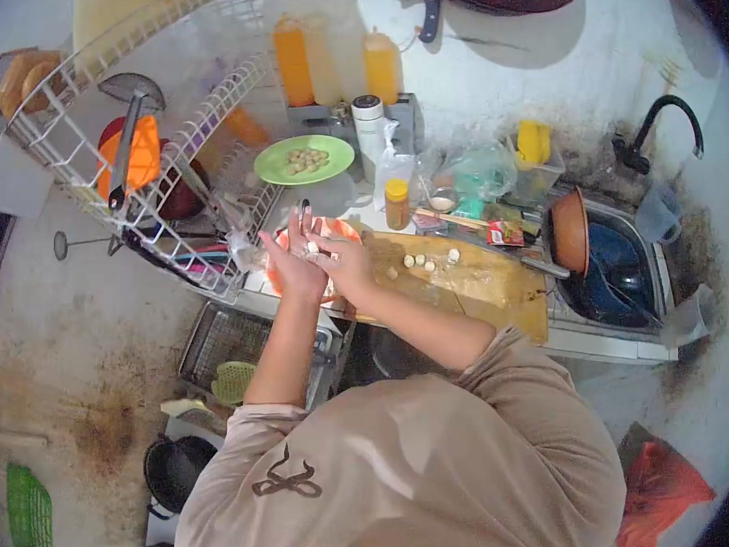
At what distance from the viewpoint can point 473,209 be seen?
62.4cm

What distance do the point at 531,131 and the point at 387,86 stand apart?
1.059 feet

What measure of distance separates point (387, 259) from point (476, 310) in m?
0.20

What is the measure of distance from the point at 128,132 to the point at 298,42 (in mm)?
388

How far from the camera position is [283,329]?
37.8 centimetres

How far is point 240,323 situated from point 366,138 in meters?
0.66

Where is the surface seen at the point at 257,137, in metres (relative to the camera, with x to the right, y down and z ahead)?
(-0.290, -0.382, 0.709)

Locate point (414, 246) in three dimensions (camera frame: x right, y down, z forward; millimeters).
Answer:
(102, -55, 584)

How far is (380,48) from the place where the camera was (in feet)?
1.48

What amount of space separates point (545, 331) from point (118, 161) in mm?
737

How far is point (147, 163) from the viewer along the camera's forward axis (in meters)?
0.30

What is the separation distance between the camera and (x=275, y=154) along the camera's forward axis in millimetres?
572

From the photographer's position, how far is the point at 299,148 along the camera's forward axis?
57.9cm

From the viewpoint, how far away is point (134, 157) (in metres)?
0.30

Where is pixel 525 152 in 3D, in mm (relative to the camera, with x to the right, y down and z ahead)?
(356, -262, 523)

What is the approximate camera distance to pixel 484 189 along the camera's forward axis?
0.54m

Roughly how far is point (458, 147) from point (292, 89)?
1.303ft

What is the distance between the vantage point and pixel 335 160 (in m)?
0.55
